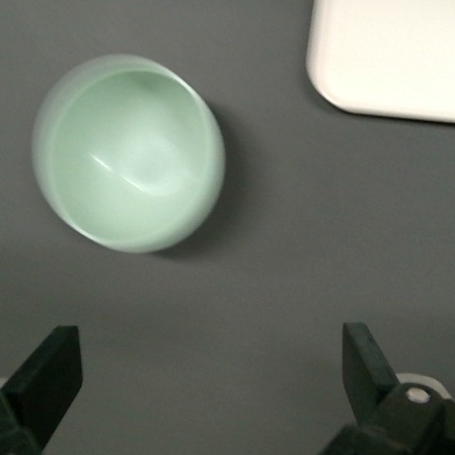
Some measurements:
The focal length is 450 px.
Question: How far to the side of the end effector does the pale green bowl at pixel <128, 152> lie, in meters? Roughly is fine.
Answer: left by 0.08

